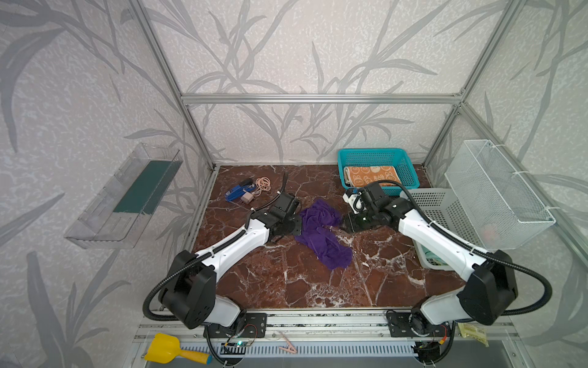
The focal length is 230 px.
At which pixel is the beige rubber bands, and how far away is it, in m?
(263, 183), 1.148 m
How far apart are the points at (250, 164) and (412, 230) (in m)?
0.952
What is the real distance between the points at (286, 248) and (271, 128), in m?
0.579
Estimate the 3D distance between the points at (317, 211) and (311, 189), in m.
0.162
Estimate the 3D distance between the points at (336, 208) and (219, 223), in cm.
54.0
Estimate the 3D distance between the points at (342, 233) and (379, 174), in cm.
39.4
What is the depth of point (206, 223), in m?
1.017
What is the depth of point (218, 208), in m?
1.071
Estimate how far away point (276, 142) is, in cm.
118.3
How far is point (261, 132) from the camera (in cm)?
113.2
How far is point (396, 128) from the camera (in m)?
1.126
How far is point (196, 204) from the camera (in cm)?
114.4
